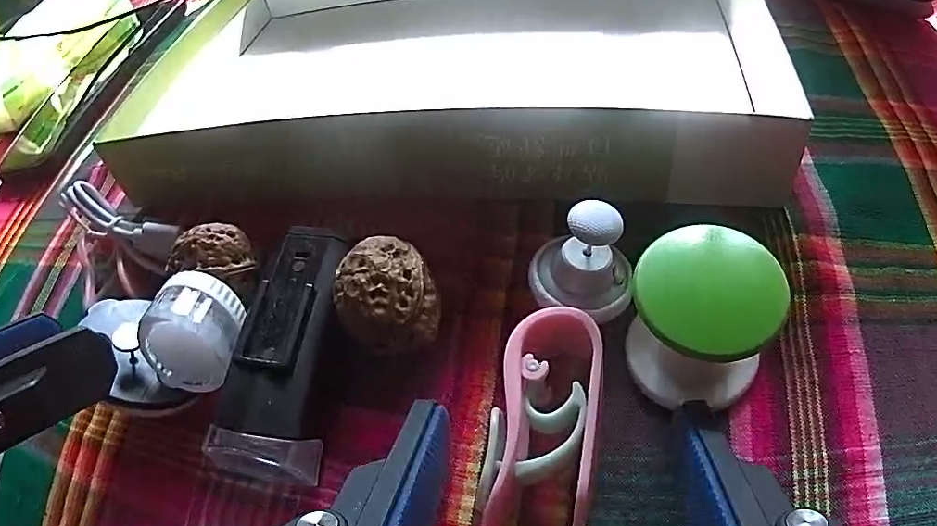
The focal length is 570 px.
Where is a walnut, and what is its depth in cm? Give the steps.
Position in the image: (386, 295)
Edge pixels: (386, 236), (386, 351)
Apparent size = 351 - 236 = 115 px
True size ≈ 2.8 cm
Depth = focal length × true size / apparent size = 570 × 2.8 / 115 = 13.9 cm
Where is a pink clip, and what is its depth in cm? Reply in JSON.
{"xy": [556, 337], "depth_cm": 12.4}
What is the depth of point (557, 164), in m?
0.157
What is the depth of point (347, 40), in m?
0.241
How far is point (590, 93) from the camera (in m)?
0.202
